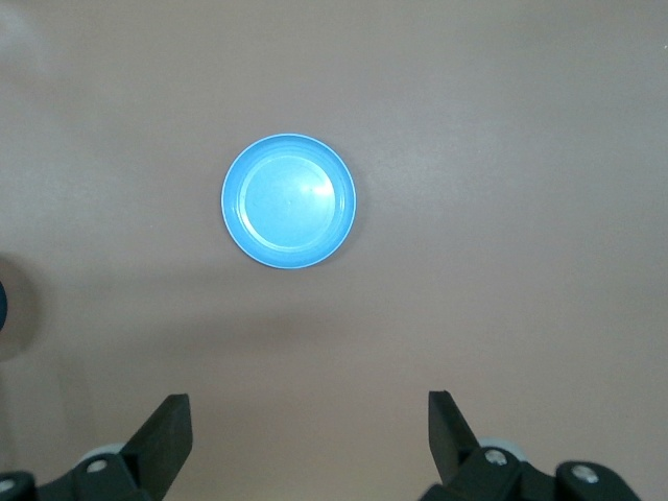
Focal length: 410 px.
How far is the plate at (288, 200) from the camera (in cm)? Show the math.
True size ≈ 19.7 cm
Edge pixels: (288, 134), (288, 268)
Apparent size = 268 − 134 = 134 px
Depth = focal length × true size / apparent size = 410 × 19.7 / 134 = 60.3 cm
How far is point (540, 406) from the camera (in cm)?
64.3
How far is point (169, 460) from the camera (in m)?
0.131
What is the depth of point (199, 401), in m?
0.641
